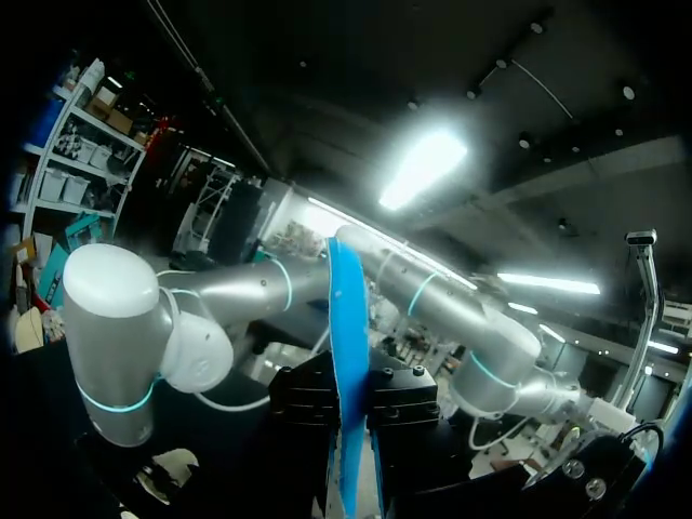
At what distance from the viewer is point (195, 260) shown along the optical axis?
144.6cm

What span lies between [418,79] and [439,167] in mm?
948

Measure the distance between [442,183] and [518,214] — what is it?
1262 millimetres

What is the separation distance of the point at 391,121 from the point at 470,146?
3.305 feet

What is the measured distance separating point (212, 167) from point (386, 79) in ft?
13.108

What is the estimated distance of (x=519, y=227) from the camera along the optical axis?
287.8 cm

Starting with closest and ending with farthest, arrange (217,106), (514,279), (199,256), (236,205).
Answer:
(199,256) < (236,205) < (217,106) < (514,279)

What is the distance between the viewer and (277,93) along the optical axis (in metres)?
2.541

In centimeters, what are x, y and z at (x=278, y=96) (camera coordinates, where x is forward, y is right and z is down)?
(261.4, -112.5, -257.1)

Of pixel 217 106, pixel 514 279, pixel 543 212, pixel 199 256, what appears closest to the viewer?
pixel 199 256

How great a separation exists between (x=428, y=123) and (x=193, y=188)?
450.7cm

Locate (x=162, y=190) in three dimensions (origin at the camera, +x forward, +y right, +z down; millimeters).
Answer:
(3213, -3826, -1530)

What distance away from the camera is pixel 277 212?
5373 mm

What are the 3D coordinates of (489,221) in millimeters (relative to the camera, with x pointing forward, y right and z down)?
(3276, 2272, -762)

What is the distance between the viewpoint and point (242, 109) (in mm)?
3155

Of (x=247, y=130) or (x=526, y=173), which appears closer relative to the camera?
(x=526, y=173)

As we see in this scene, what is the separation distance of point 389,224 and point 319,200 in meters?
1.787

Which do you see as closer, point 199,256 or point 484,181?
point 199,256

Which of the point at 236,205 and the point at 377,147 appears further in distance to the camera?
the point at 377,147

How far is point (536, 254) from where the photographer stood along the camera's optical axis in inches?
123.15

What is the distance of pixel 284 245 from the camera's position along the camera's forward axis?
17.618 ft

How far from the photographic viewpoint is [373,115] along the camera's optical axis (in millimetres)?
2421

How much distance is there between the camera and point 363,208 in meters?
5.293
